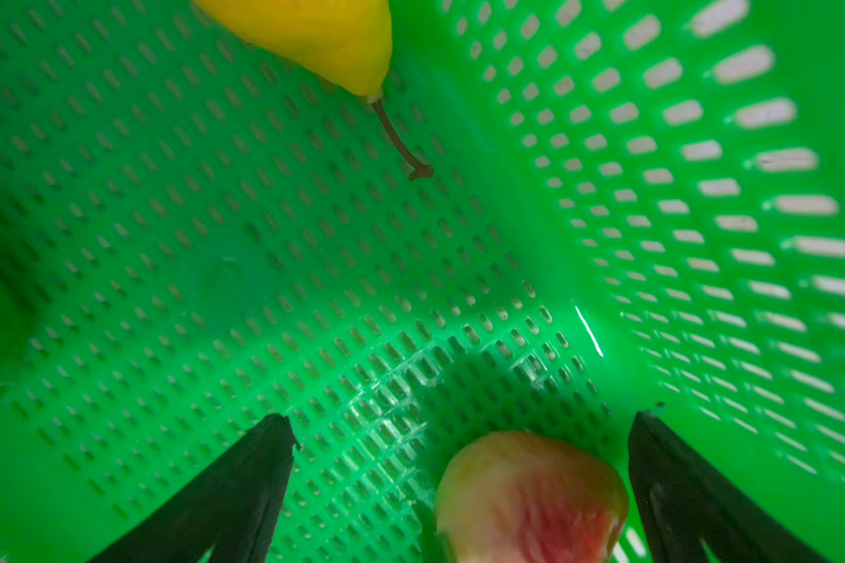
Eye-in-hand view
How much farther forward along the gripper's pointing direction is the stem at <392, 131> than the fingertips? 5.5 centimetres
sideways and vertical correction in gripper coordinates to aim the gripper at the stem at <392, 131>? 1.9 centimetres left, 6.4 centimetres up
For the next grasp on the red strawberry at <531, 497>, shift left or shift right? Right
